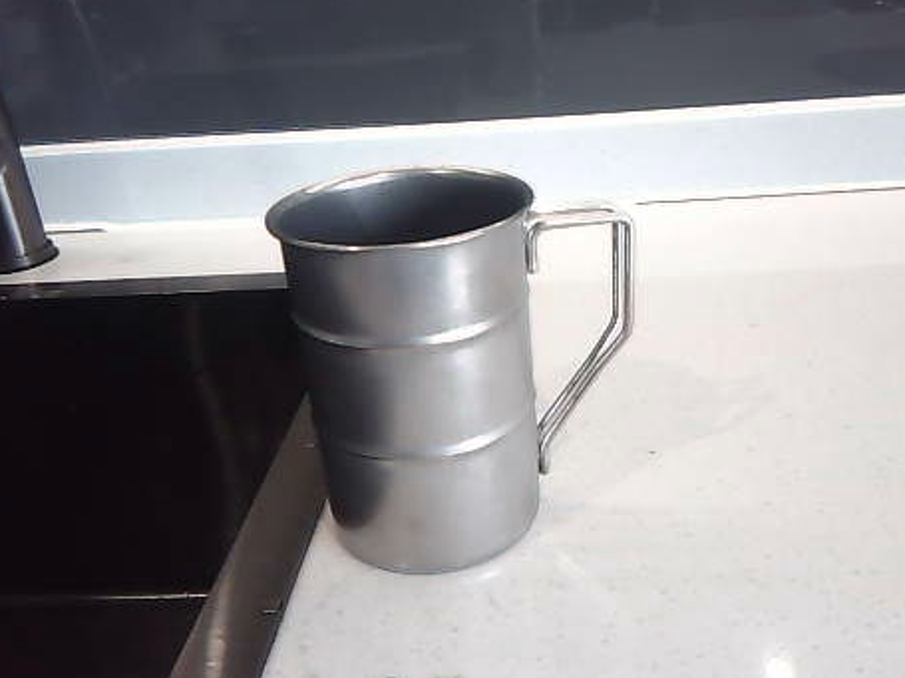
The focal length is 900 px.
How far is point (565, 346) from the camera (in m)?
0.406
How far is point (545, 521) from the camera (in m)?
0.293
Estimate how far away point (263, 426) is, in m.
0.492
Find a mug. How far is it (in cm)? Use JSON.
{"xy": [406, 261], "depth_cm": 22.4}
